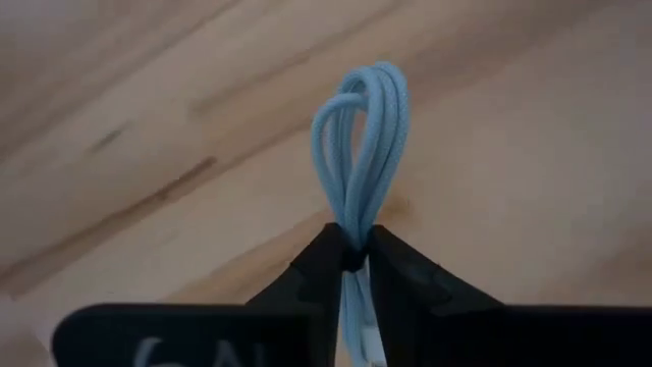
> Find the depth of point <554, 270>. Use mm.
Roughly 162 mm from the viewpoint.
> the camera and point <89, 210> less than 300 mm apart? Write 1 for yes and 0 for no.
1
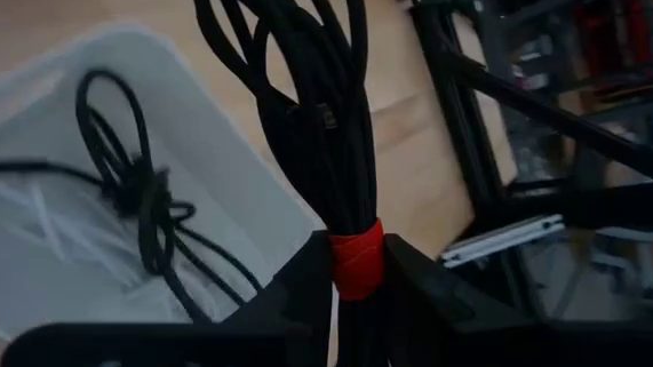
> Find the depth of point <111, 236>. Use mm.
Roughly 225 mm from the viewpoint.
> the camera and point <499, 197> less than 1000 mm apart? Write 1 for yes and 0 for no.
1
